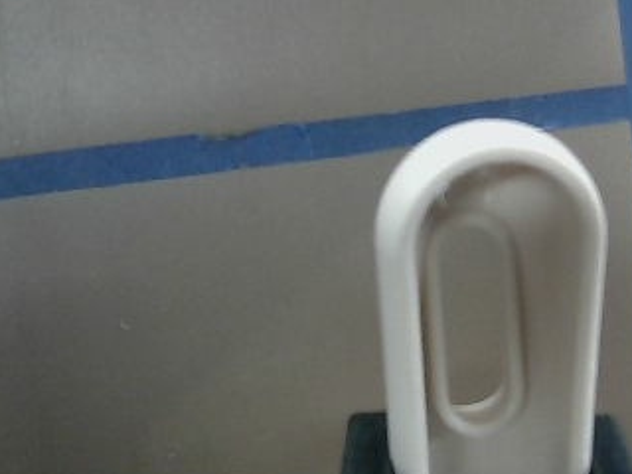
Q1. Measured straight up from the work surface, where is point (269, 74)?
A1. 0.000 meters.

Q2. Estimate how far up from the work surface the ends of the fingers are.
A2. 0.086 meters.

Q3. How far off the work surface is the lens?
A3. 0.239 meters.

